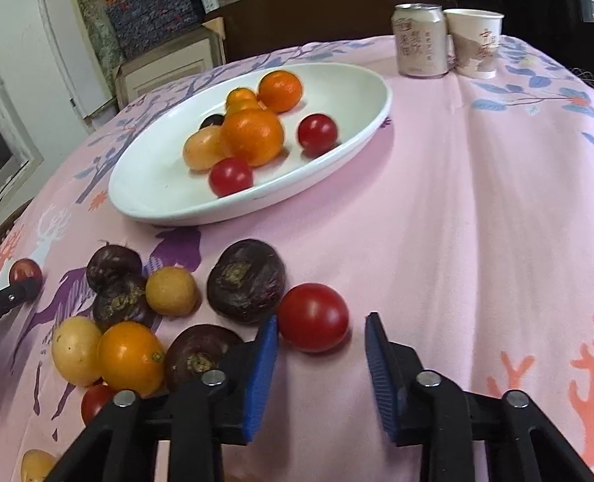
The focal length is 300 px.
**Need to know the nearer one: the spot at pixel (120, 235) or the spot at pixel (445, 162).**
The spot at pixel (445, 162) is the nearer one.

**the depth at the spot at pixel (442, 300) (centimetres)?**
12.3 cm.

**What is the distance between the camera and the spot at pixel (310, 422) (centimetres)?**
10.5 cm or so.

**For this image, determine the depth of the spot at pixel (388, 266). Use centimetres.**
Depth: 14.5 cm.

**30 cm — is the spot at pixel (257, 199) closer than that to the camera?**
Yep.

